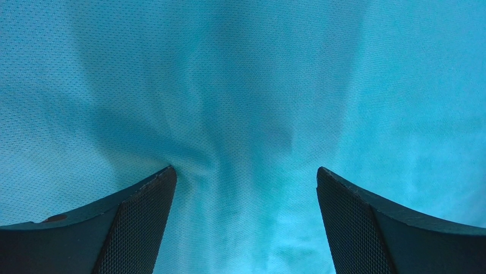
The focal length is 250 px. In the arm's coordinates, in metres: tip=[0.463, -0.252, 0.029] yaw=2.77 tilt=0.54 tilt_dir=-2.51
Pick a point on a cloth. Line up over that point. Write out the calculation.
Cloth: at (245, 86)
Spot straight below the gripper: (240, 162)
Gap right in the image ≈ 0.002 m
Gap up in the image ≈ 0.049 m
Image right, in the arm's axes = (cos(yaw), sin(yaw)) = (cos(2.77), sin(2.77)) = (-0.932, 0.363)
Image up, in the arm's axes = (-sin(yaw), cos(yaw)) = (-0.363, -0.932)
Move = gap right · image right + gap up · image up = 0.002 · (-0.932, 0.363) + 0.049 · (-0.363, -0.932) = (-0.020, -0.045) m
Goal = tip + move = (0.463, -0.252) + (-0.020, -0.045) = (0.443, -0.297) m
Distance to move = √((-0.020)² + (-0.045)²) = 0.049 m
Already lined up (within 0.02 m)? 0.049 ≥ 0.02, so no
